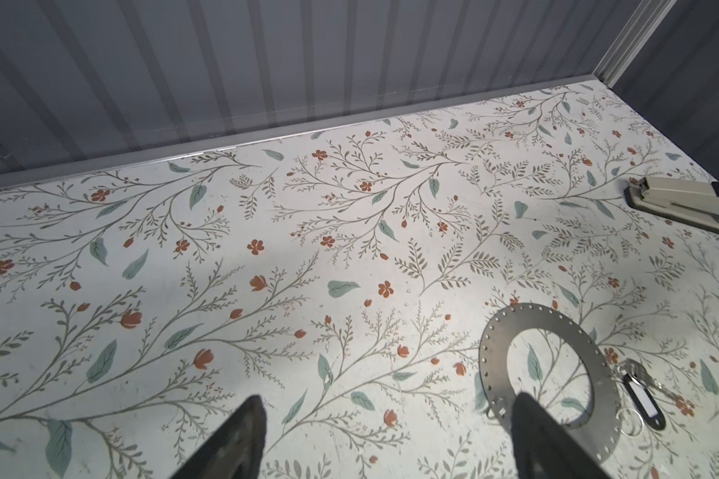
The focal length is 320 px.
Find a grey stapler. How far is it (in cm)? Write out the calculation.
Location: (681, 201)
Edges: (688, 224), (696, 181)
Size in pixels = √((696 − 688)² + (224 − 181)²) = 44 px
True size ≈ 5.9 cm
Distance = focal length × true size / size in pixels = 320 × 5.9 / 44 = 42.9 cm
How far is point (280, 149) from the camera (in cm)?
40.8
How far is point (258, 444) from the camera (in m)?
0.089
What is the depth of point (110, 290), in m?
0.286
